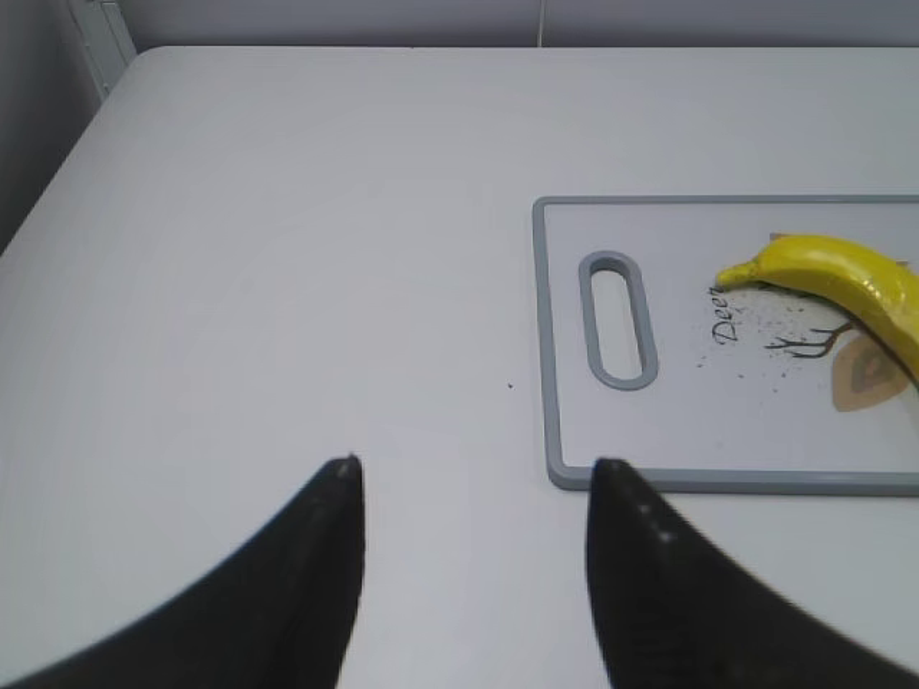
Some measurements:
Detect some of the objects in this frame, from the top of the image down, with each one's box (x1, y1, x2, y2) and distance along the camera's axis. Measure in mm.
- gray cutting board: [534, 197, 919, 495], 400 mm
- yellow banana: [717, 235, 919, 380], 404 mm

